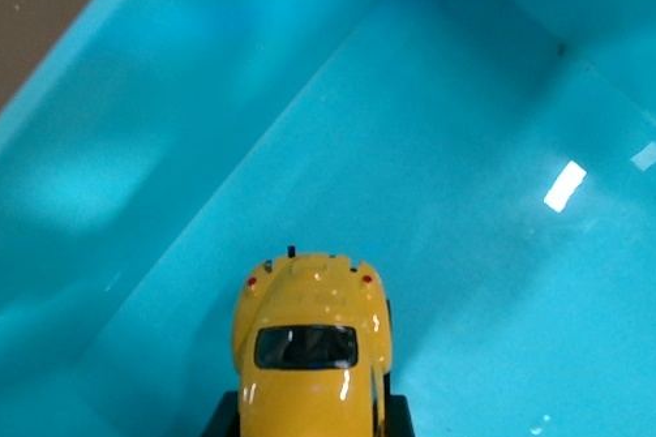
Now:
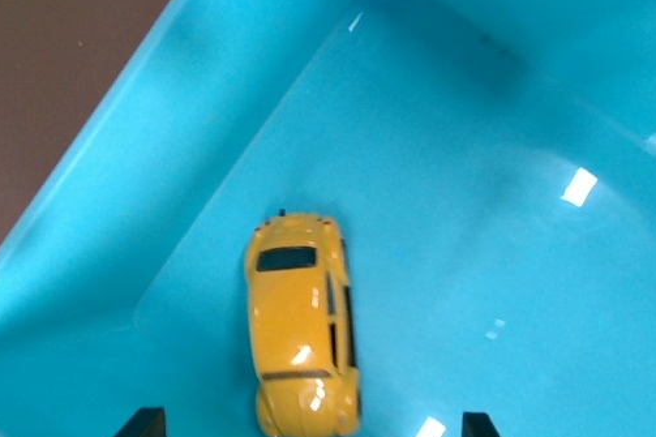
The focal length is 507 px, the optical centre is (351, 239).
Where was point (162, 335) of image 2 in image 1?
[109, 402]
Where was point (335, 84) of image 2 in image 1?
[360, 92]
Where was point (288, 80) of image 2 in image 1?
[299, 81]
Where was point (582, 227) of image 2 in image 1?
out of view
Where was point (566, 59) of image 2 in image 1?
out of view
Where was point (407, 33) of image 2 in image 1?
[459, 33]
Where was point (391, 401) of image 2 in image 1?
out of view
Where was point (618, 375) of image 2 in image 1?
out of view
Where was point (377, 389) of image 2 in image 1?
out of view
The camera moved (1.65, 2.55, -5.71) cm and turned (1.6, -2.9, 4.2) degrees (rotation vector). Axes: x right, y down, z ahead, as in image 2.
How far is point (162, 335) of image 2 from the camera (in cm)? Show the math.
Match in image 1: (109, 402)
Lens distortion: small
With the camera's turn undone = (109, 402) rotated by (-1.6, 2.9, -4.2) degrees = (150, 430)
Disparity in y = 430 - 335 = 95 px
Pixels from centre = 430 - 239 = 191 px
Depth = (focal length × move down - pixels from centre × move ahead) / disparity = (507 × 2.55 - 191 × (-5.71)) / 95 = (1292.85 - (-1090.61)) / 95 = 2383.46 / 95 = 25.1 cm
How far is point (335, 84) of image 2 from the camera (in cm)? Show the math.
Match in image 1: (360, 92)
Lens distortion: small
With the camera's turn undone = (360, 92) rotated by (-1.6, 2.9, -4.2) degrees = (375, 106)
Disparity in x = 375 - 335 = 40 px
Pixels from centre = 375 - 351 = 24 px
Depth = (focal length × move right - pixels from centre × move ahead) / disparity = (507 × 1.65 - 24 × (-5.71)) / 40 = (836.55 - (-137.04)) / 40 = 973.59 / 40 = 24.3 cm
